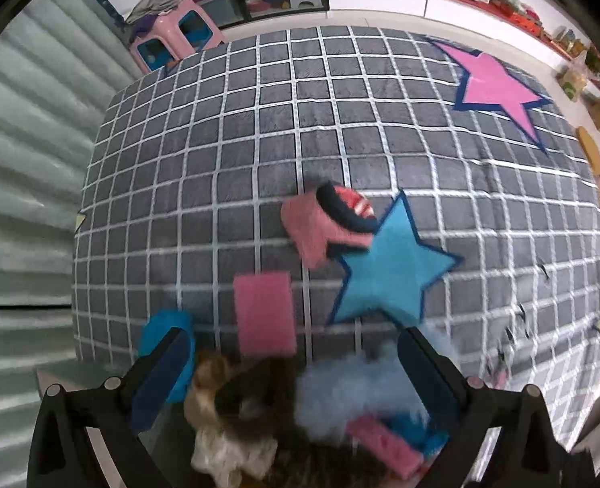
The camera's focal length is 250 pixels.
In terms of depth, which comes first from the camera: the spot at (361, 438) or the spot at (435, 196)?
the spot at (361, 438)
depth of the spot at (317, 317)
[centimetres]
20.2 cm
From the camera, how far is the spot at (157, 274) in centimetres?
22.9 cm
Find the depth of the spot at (249, 119). [centimetres]
24.3 cm
